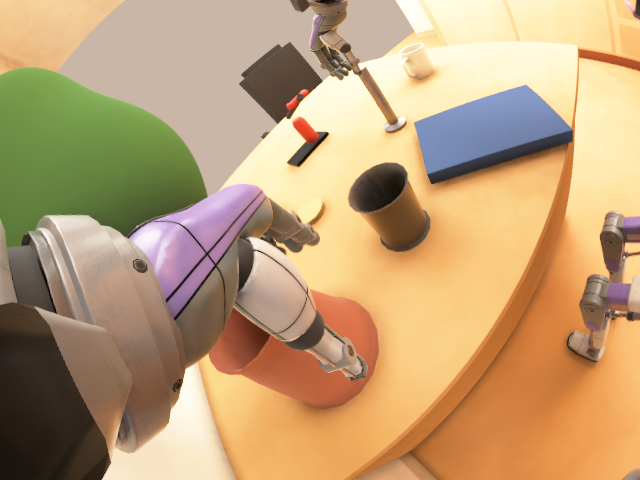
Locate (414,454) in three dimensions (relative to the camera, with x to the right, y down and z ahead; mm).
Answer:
(385, 874, 714)

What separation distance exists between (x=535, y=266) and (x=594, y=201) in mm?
843

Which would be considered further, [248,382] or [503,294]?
[248,382]

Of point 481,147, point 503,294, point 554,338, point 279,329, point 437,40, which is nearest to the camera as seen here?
point 279,329

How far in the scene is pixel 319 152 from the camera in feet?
2.362

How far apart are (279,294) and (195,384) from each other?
54.6 centimetres

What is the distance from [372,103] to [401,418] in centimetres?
79.7

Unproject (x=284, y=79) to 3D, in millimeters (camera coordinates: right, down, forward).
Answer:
(-247, -1117, 1501)

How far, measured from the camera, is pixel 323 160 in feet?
2.216

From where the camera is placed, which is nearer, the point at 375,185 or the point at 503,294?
the point at 503,294

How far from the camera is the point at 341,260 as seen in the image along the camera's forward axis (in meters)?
0.434

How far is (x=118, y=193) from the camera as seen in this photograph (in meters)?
0.098

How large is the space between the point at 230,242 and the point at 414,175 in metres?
0.425

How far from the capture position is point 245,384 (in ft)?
1.326

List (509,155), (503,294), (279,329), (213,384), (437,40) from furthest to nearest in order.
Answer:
(437,40) → (213,384) → (509,155) → (503,294) → (279,329)

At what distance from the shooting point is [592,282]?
34.4cm

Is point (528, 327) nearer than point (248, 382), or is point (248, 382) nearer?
point (248, 382)

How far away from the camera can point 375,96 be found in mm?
492

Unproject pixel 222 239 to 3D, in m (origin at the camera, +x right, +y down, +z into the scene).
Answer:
(-0.031, 0.000, 0.077)

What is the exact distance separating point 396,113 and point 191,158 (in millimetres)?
584

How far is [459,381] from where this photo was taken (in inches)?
17.11

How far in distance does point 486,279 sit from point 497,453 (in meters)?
0.908

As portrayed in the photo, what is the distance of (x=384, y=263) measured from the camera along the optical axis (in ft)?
1.231
